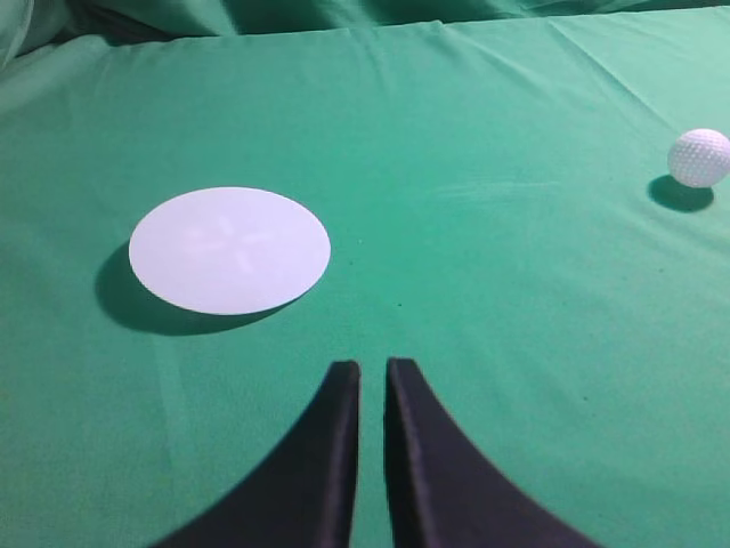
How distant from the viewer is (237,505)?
0.226 feet

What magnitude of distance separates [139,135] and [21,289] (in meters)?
0.184

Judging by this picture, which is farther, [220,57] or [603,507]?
[220,57]

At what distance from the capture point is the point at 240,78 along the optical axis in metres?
0.551

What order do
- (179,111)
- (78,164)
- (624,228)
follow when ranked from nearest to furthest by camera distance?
(624,228) < (78,164) < (179,111)

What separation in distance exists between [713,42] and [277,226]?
1.751ft

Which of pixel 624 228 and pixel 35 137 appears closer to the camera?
pixel 624 228

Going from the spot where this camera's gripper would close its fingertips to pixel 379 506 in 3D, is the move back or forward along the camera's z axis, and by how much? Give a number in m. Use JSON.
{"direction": "forward", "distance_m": 0.105}

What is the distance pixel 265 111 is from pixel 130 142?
0.115 meters

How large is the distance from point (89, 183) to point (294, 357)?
0.225m

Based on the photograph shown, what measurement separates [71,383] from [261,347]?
9.0cm

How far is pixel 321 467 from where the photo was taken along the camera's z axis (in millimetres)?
78

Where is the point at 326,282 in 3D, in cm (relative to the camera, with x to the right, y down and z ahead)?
(-2.2, 1.6, 32.7)

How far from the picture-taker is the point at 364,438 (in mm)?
249

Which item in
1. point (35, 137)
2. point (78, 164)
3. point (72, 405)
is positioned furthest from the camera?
point (35, 137)

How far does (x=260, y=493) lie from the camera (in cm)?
7.1

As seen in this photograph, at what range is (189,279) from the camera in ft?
1.039

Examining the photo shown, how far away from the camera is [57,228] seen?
36.0 cm

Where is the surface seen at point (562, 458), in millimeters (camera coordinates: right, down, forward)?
(85, 87, 242)

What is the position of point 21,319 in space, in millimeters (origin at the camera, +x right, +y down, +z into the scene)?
(-182, 34, 300)

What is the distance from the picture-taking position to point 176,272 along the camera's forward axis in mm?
320

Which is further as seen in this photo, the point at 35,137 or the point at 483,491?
the point at 35,137

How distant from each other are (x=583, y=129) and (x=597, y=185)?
3.35 inches

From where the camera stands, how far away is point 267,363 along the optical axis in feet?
0.921

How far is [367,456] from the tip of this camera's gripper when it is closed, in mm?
134

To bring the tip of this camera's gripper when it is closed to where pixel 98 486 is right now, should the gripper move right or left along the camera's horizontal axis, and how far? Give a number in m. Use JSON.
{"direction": "left", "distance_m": 0.111}

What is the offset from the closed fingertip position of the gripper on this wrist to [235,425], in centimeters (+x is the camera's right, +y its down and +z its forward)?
(-6.1, 4.5, 13.3)
